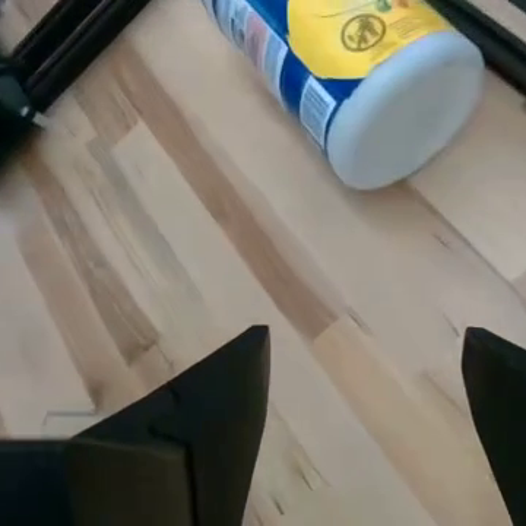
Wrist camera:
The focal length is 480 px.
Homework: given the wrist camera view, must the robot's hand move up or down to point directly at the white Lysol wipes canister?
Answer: Up.
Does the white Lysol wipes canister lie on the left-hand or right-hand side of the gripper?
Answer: Right.
